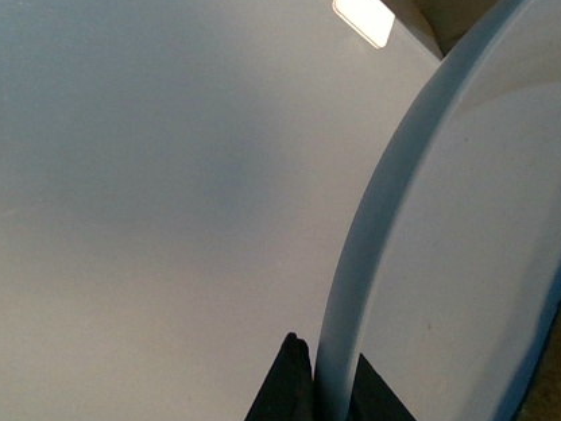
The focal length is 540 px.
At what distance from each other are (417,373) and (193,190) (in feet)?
0.973

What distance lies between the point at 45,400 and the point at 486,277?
0.284 meters

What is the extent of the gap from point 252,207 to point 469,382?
307 millimetres

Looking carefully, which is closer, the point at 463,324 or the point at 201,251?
the point at 463,324

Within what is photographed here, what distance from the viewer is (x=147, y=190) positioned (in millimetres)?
374

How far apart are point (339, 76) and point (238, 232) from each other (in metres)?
0.184

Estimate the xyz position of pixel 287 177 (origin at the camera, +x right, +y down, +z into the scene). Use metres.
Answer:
(0.006, -0.027, 0.450)

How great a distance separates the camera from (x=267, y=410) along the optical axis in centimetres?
7.8

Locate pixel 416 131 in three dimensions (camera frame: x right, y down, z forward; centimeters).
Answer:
(2.1, -1.2, 8.6)

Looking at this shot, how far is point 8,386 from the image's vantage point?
303mm

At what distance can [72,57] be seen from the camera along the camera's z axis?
0.351 m

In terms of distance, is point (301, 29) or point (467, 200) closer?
point (467, 200)

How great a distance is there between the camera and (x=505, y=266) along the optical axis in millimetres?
134

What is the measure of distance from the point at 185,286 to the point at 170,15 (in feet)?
0.655

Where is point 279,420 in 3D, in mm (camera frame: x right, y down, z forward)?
(0, 30, 77)

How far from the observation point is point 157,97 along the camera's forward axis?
1.267 feet

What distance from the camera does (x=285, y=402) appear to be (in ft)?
0.261

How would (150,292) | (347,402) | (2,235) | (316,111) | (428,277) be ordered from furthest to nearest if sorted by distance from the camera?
(316,111)
(150,292)
(2,235)
(428,277)
(347,402)

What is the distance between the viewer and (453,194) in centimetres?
12.1

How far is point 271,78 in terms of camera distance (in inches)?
17.77

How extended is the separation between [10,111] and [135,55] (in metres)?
0.097

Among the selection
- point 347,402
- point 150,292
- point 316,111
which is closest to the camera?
point 347,402

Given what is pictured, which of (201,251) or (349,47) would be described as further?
(349,47)
